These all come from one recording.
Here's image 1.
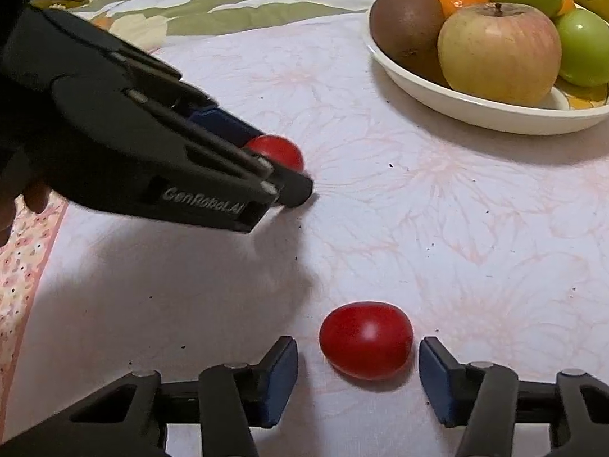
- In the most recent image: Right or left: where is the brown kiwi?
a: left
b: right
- b
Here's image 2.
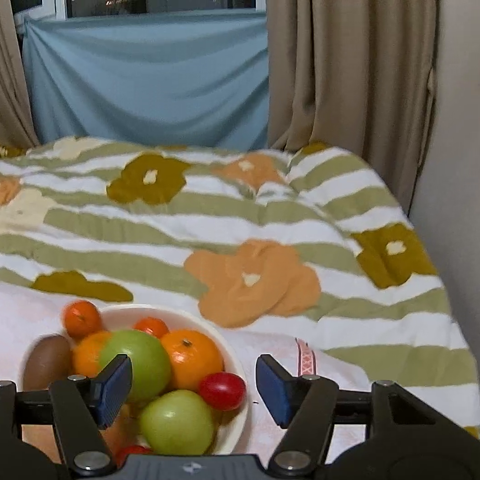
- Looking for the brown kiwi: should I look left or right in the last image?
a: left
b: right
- a
